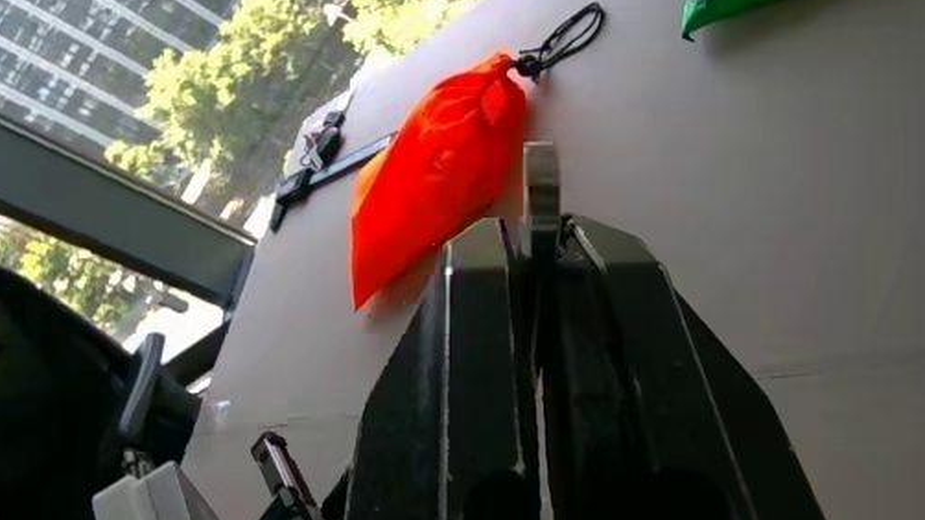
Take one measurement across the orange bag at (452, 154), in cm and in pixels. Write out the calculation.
Physical span ~ 18.3 cm
Endpoints: (352, 268), (516, 83)
Apparent span = sqrt((516 - 352)**2 + (268 - 83)**2) = 247 px
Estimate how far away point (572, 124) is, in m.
0.48
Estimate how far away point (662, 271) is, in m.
0.08
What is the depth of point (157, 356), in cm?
112.0
